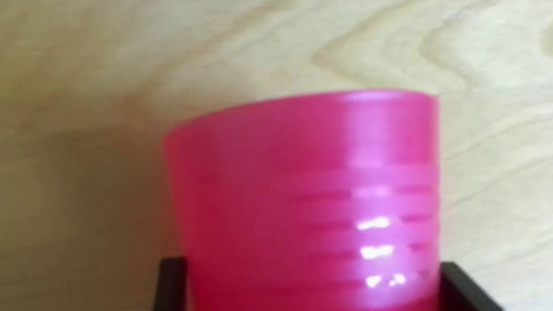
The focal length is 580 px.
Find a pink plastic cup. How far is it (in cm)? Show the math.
Position in the image: (305, 237)
Opposite edges: (185, 255), (437, 255)
Span in the image = 437 - 185 = 252 px
Real span ≈ 6.3 cm
Distance from the camera = focal length · real span / span in the image = 580 · 6.3 / 252 = 14.5 cm
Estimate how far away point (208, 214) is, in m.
0.14
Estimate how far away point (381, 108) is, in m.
0.13
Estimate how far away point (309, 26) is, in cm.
21.7
